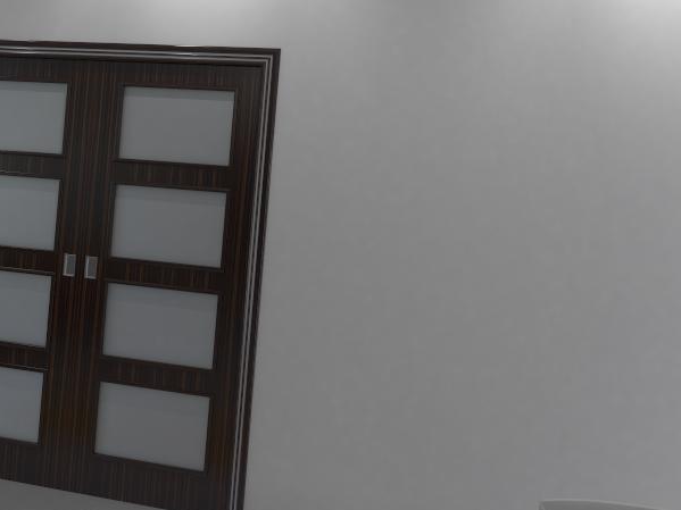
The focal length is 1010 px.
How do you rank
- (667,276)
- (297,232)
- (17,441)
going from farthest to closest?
(17,441) → (297,232) → (667,276)

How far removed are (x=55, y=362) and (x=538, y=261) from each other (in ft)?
7.24

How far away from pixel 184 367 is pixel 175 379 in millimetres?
74

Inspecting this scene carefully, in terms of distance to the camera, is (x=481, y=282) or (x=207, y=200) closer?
(x=481, y=282)

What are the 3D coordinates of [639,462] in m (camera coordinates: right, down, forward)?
(1.14, 0.79, 4.03)

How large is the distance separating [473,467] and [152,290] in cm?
157

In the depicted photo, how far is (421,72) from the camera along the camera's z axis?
4169 mm

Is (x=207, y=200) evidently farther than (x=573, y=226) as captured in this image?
Yes

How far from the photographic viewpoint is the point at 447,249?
13.7 feet

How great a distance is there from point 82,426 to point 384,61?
2128 millimetres

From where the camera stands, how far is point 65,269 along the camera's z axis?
15.1 ft

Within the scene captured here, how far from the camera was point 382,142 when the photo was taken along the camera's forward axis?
13.8ft

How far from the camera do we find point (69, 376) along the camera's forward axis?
4583mm

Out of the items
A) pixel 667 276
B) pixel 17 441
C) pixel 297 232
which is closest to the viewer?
pixel 667 276

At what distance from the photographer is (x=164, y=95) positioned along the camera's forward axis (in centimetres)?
446

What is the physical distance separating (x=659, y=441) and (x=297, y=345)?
146 centimetres

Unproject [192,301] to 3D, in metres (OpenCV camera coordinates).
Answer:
(-0.66, 0.21, 4.46)

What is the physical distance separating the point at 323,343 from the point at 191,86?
127 centimetres

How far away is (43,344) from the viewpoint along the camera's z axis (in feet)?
15.2

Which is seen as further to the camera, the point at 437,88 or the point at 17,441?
the point at 17,441

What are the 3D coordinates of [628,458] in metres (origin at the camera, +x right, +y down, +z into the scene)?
(1.10, 0.78, 4.04)

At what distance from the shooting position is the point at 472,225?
4.14 metres

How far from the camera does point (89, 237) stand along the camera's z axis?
14.9ft
